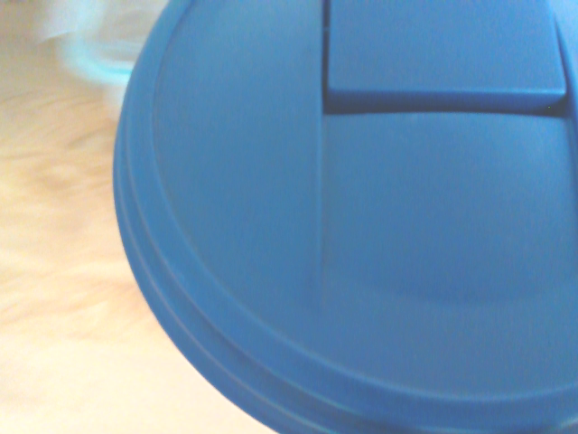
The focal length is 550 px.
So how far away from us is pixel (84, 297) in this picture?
38.9 cm
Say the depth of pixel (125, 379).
37.2 cm
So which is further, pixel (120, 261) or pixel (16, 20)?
Pixel (16, 20)
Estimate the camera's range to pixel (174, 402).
36.9 cm
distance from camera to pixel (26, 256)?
39.7 cm
